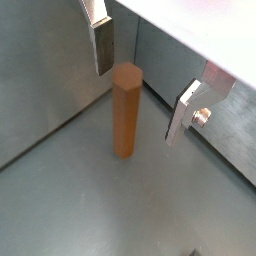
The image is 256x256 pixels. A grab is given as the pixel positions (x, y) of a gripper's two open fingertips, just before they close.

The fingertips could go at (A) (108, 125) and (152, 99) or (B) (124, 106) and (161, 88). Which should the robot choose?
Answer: A

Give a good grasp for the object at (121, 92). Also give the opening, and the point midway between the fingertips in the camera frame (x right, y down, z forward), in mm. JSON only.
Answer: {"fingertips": [[103, 101], [148, 106]], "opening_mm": 52, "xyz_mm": [1, -22, 180]}

